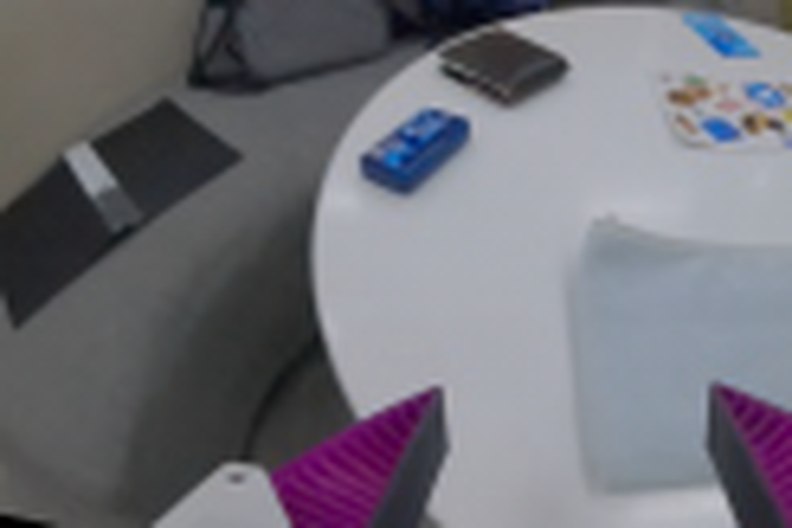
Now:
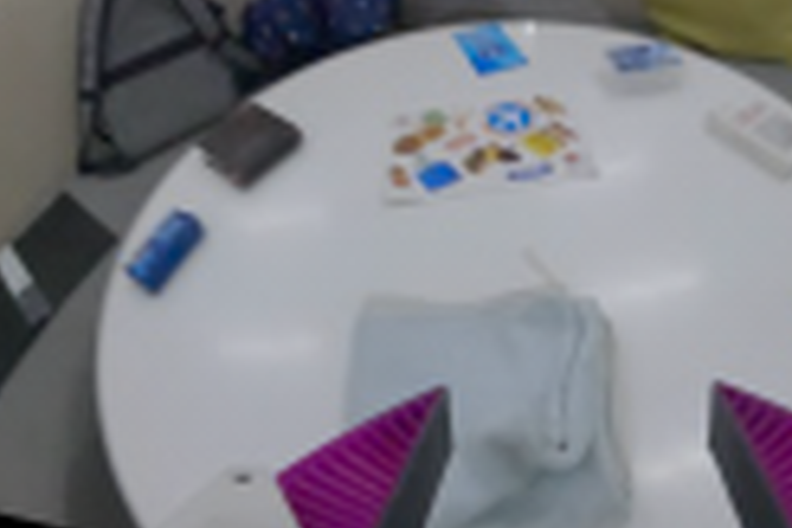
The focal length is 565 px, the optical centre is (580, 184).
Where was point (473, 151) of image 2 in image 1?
[744, 115]
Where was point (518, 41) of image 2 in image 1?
[744, 35]
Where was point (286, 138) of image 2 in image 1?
[550, 66]
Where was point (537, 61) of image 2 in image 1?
[768, 54]
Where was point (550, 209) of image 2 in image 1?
out of view
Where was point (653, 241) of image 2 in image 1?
out of view
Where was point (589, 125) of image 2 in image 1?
out of view
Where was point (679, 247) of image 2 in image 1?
out of view
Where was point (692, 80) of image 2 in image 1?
out of view
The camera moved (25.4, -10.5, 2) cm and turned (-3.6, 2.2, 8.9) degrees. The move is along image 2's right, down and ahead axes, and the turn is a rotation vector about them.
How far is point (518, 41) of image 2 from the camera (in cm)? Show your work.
In image 1: (744, 35)
Lens distortion: too large to triangulate
Depth ~ 76.2 cm
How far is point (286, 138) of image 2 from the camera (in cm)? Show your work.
In image 1: (550, 66)
Lens distortion: too large to triangulate
Depth ~ 56.6 cm
